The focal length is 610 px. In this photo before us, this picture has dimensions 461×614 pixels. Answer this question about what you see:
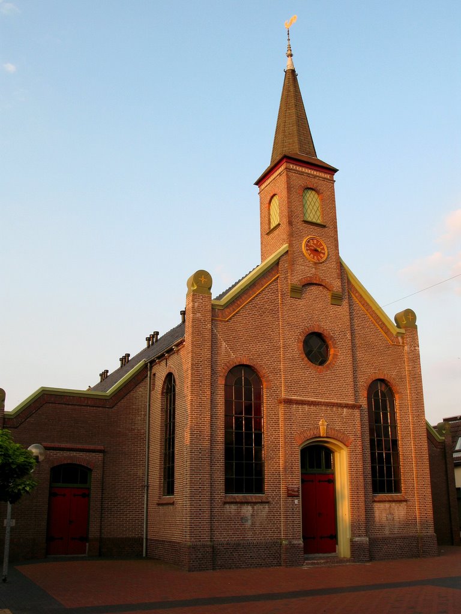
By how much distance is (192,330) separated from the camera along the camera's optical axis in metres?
19.7

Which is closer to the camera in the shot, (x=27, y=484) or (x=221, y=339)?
(x=27, y=484)

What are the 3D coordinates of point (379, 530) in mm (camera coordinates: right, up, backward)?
(5192, -7814, -21188)

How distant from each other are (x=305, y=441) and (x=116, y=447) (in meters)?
7.23

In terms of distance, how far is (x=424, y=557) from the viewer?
21578mm

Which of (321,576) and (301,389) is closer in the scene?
(321,576)

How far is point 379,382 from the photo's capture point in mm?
23219

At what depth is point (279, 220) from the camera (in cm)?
2331

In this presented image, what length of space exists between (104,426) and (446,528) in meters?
15.8

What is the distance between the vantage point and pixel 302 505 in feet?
66.9

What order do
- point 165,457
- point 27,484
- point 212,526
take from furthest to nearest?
point 165,457, point 212,526, point 27,484

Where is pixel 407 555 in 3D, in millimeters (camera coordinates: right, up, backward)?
(6255, -8804, -21453)

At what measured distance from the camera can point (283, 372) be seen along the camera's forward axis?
2084 centimetres

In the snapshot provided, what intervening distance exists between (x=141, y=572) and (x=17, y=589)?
13.7 feet

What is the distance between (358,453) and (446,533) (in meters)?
8.93

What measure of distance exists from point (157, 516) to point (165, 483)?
1.16 meters

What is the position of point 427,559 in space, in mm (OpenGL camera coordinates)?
(6764, -8679, -20797)

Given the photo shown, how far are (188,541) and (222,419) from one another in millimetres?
3838

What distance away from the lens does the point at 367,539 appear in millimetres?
20516

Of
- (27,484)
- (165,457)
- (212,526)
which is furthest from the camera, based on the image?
(165,457)

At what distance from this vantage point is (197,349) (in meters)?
19.6

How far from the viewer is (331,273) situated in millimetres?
23047

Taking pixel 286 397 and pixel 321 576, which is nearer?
pixel 321 576
